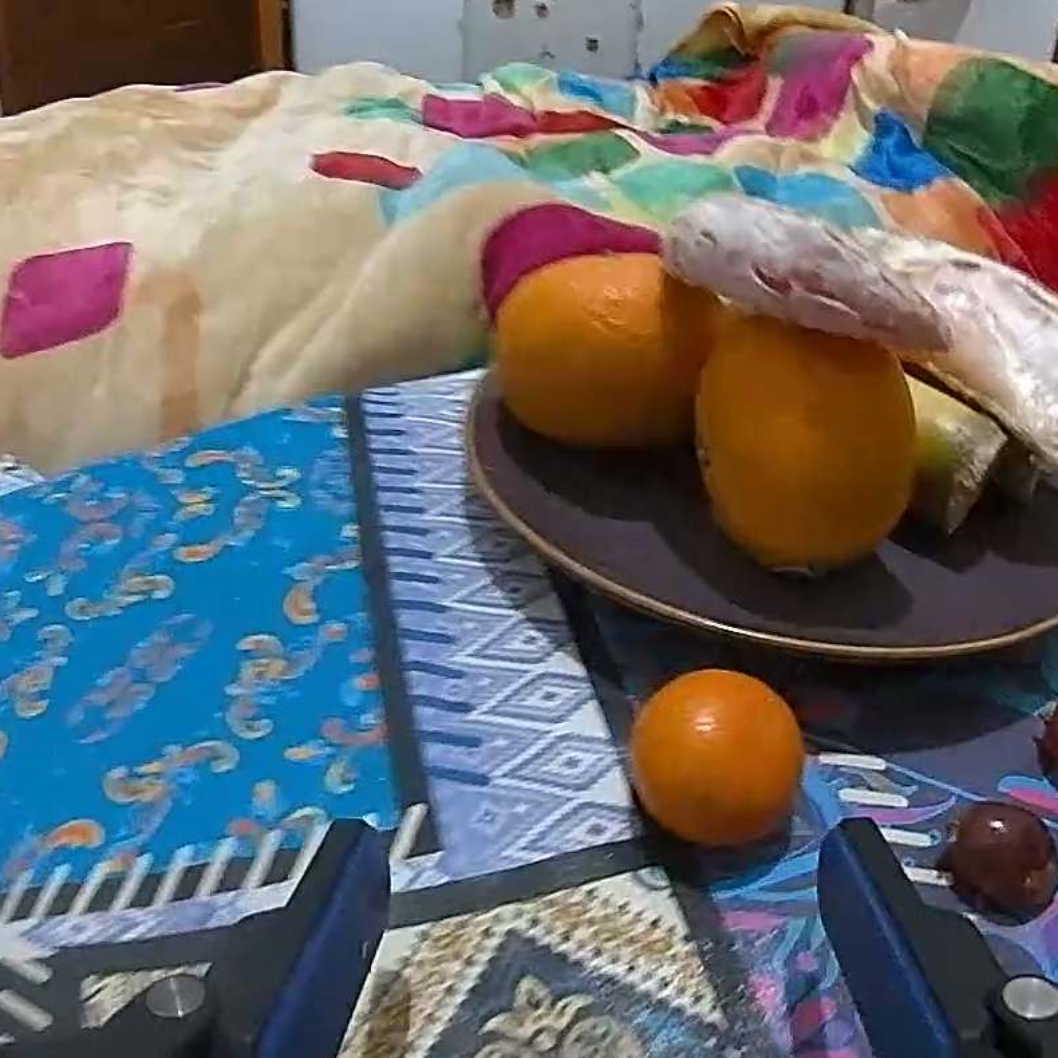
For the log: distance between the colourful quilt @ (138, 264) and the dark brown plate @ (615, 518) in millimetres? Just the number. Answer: 390
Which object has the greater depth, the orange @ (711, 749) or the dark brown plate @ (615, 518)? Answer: dark brown plate
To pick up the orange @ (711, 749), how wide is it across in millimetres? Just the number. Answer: 32
